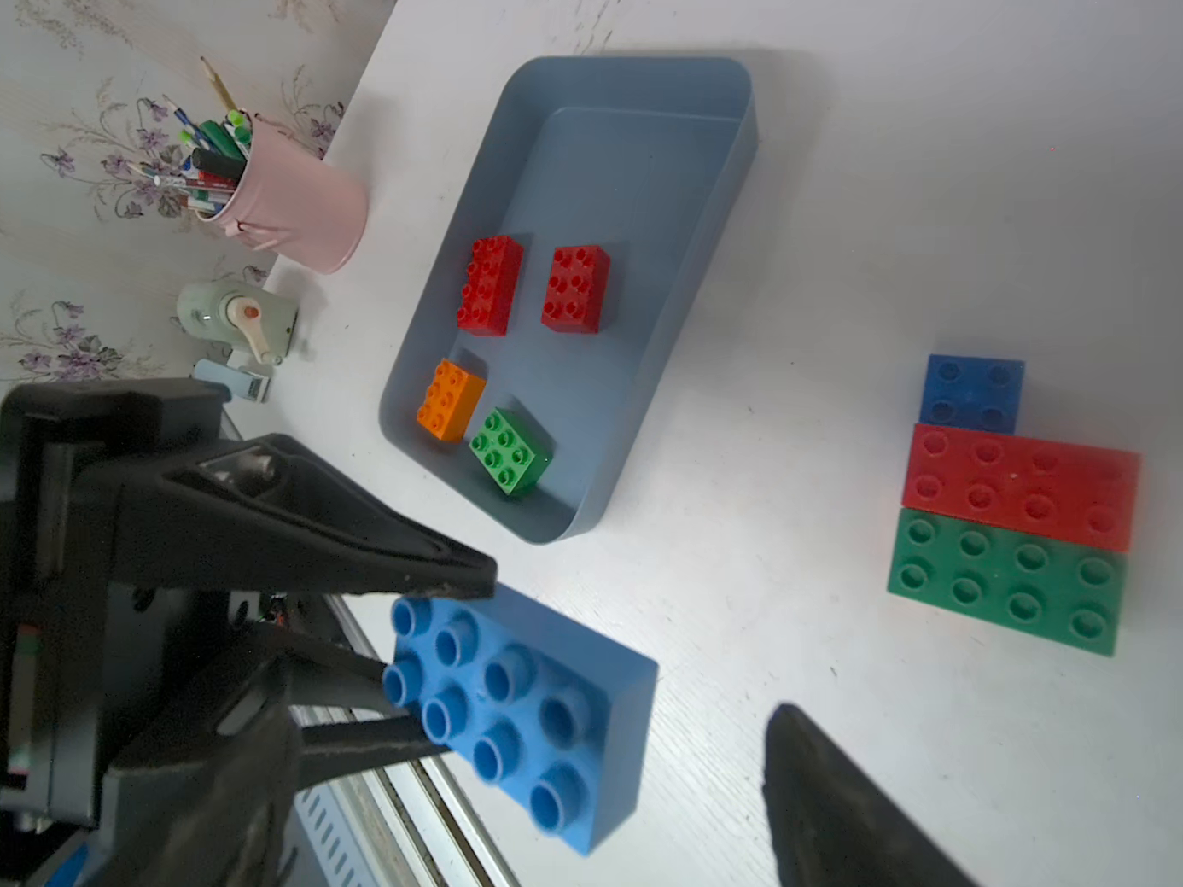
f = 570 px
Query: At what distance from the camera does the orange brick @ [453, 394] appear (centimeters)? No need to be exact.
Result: ~40 cm
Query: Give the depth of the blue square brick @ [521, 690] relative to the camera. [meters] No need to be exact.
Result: ~0.12 m
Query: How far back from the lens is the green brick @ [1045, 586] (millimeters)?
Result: ~198 mm
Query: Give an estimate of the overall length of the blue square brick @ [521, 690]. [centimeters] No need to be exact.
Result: ~7 cm
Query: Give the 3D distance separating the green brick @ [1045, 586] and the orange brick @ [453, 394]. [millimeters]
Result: ~313 mm
